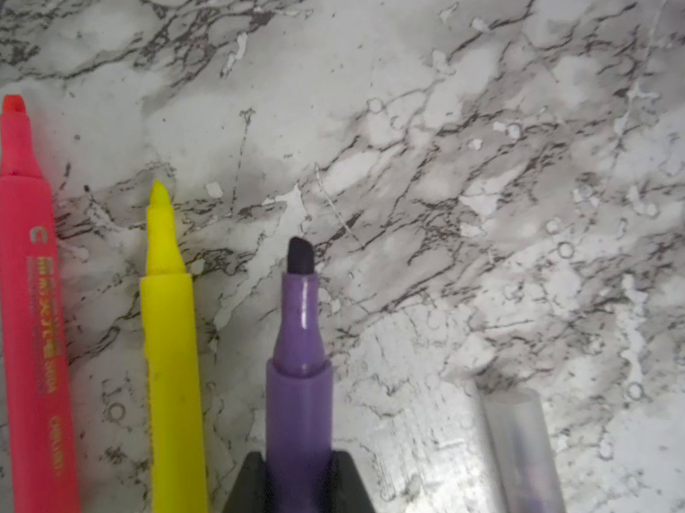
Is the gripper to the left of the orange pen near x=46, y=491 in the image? No.
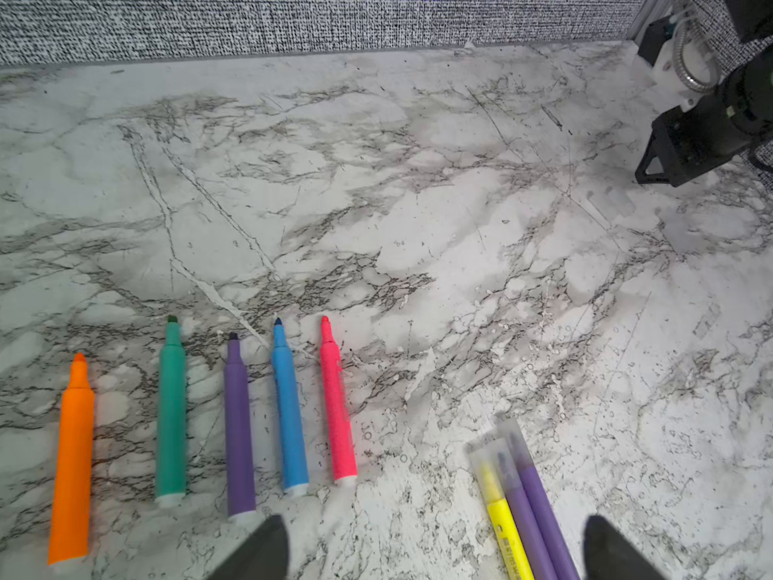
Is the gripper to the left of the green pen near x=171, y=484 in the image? No.
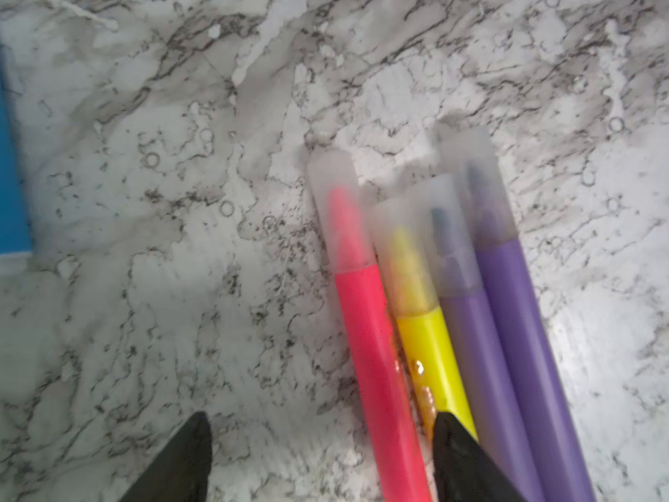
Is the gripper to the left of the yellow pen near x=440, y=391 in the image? Yes.
